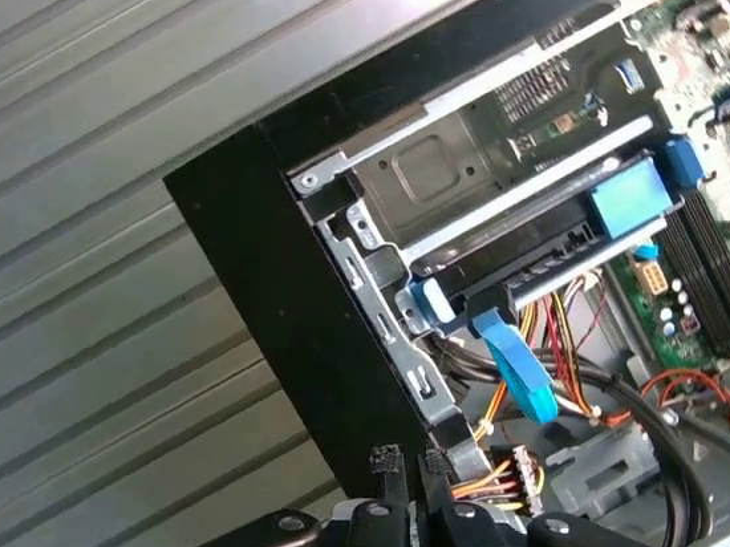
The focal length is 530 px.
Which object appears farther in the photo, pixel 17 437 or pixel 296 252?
pixel 17 437

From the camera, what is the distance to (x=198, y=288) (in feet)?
1.168

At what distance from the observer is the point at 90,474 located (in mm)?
362

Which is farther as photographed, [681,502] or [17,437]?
[17,437]

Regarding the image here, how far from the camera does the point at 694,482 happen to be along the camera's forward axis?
0.258 meters

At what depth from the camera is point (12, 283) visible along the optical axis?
1.151 feet

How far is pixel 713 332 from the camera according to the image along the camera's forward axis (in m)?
0.345

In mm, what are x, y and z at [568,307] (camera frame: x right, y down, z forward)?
(127, 21, 327)

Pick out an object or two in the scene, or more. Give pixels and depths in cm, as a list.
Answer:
- disk (547, 248): 20.1 cm

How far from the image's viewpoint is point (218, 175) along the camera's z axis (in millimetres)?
173

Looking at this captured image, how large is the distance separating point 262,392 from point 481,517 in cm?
27.3

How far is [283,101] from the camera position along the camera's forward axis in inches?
13.73

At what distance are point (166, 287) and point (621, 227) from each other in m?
0.282

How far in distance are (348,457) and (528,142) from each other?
0.760 ft

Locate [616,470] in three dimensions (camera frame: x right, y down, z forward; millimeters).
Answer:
(149, 117, 310)

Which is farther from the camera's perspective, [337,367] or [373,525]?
[337,367]

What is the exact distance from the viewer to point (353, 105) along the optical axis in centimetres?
17.3

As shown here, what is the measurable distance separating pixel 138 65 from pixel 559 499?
0.381 metres
